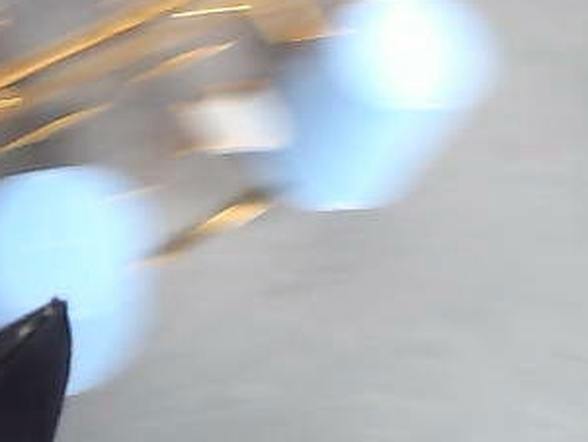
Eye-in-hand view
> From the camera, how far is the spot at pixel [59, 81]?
Roughly 49.5 cm.
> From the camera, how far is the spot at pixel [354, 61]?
Roughly 38.3 cm.
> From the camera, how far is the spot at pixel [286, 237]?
Roughly 50.9 cm.
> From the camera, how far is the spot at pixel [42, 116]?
Roughly 48.8 cm.
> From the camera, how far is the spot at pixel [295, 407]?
Roughly 48.6 cm.
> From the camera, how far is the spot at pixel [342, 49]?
Roughly 39.5 cm.
